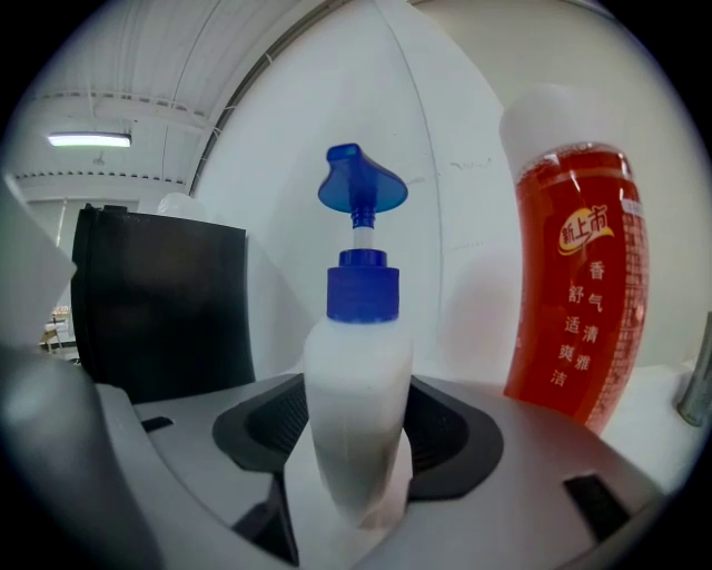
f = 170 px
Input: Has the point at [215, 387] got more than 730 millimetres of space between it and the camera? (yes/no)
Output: no
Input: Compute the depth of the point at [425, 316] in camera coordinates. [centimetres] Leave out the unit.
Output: 16.1
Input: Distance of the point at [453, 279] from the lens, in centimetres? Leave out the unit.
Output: 14.5
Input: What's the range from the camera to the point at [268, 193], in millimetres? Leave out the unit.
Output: 323
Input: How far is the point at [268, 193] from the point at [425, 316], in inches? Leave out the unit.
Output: 15.5
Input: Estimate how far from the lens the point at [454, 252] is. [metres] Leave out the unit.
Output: 0.143
